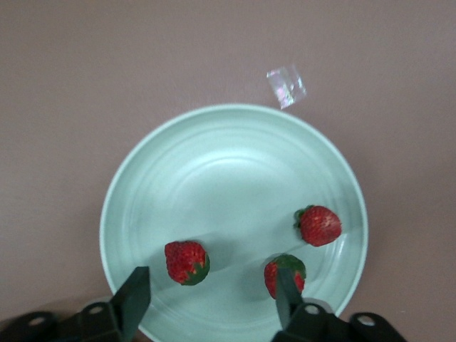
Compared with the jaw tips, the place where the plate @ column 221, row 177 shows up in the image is higher.
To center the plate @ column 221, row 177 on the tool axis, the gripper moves 3 millimetres to the right and 54 millimetres up.
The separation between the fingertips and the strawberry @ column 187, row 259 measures 46 millimetres.
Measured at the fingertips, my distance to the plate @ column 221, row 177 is 83 millimetres.
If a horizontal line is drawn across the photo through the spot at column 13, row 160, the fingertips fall below it.
